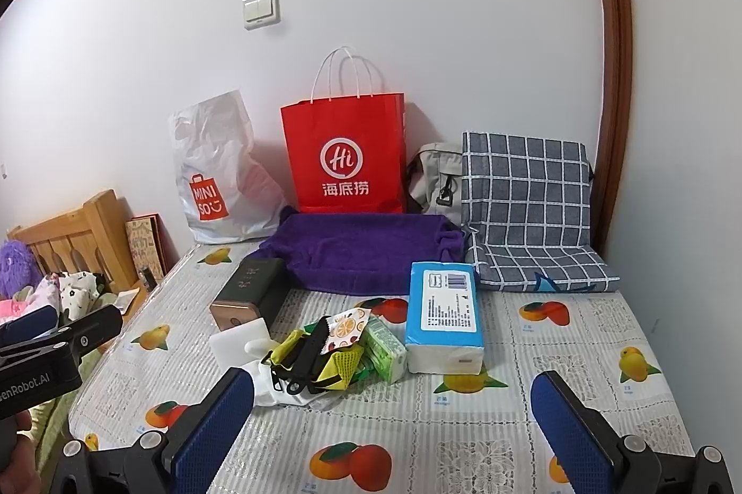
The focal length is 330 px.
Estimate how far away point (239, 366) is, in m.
0.37
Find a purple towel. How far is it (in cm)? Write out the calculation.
Location: (365, 251)
Opposite edges: (254, 252), (465, 256)
Span in the image = √((465 - 254)² + (256 - 252)²) = 211 px
Real span ≈ 37.2 cm
Distance from the camera = focal length × real span / span in the image = 330 × 37.2 / 211 = 58.2 cm
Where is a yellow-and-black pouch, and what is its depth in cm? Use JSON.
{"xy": [312, 357], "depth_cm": 36.3}
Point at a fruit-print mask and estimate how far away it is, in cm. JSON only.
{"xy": [347, 328], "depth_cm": 37.6}
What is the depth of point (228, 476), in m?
0.27
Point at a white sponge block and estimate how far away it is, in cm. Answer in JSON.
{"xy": [236, 341], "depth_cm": 37.2}
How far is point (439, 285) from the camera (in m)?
0.42
